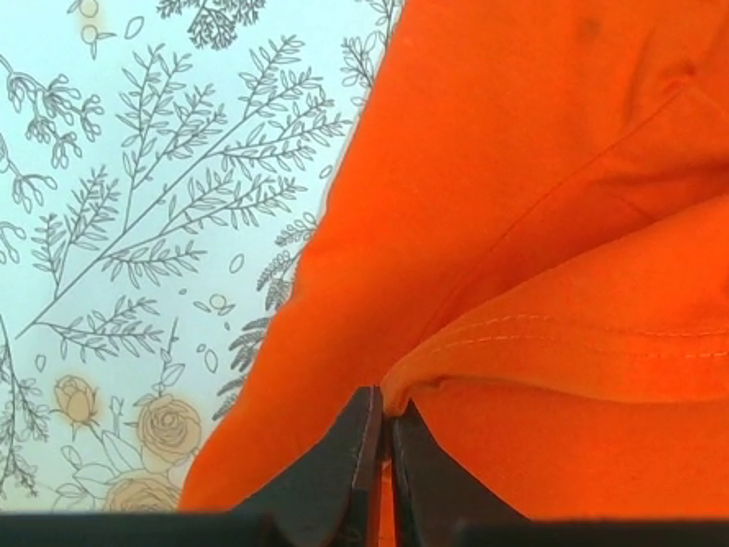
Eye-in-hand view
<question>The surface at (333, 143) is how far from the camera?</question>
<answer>The surface at (333, 143) sits about 23.1 cm away.</answer>
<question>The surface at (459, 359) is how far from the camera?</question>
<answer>The surface at (459, 359) sits about 18.0 cm away.</answer>
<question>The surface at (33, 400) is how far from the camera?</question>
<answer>The surface at (33, 400) sits about 26.0 cm away.</answer>
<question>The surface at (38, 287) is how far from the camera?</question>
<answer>The surface at (38, 287) sits about 25.3 cm away.</answer>
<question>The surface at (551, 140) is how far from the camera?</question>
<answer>The surface at (551, 140) sits about 21.4 cm away.</answer>
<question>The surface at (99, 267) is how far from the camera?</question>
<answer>The surface at (99, 267) sits about 24.8 cm away.</answer>
